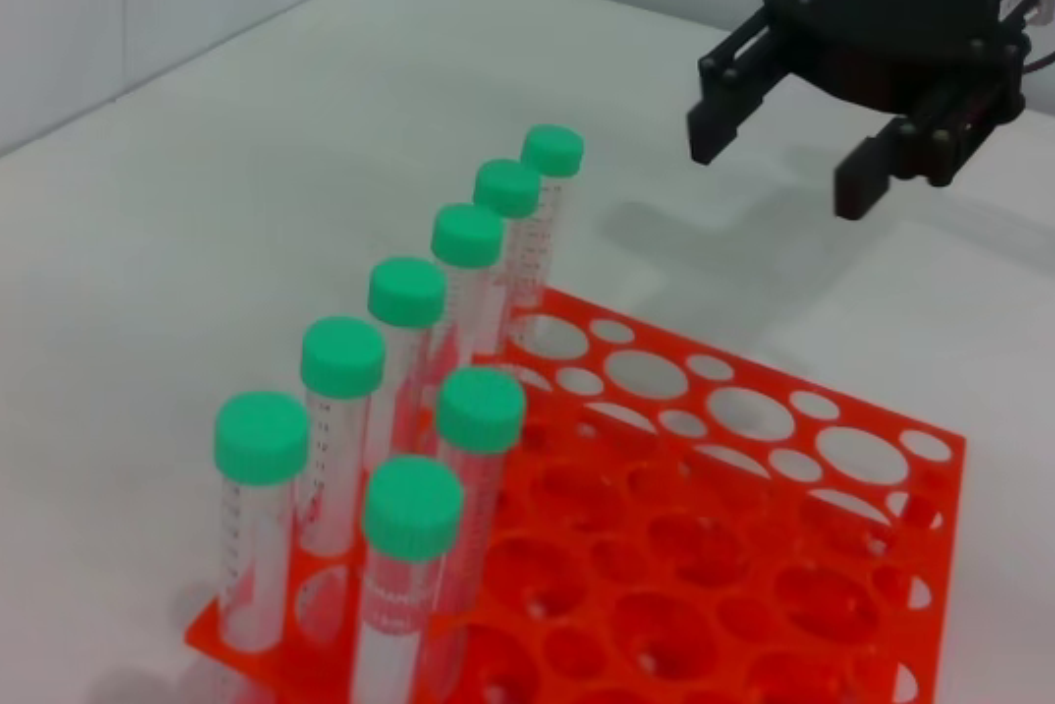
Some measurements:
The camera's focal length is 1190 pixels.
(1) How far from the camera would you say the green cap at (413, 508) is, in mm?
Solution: roughly 246 mm
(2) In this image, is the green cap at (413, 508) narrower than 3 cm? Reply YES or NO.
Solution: YES
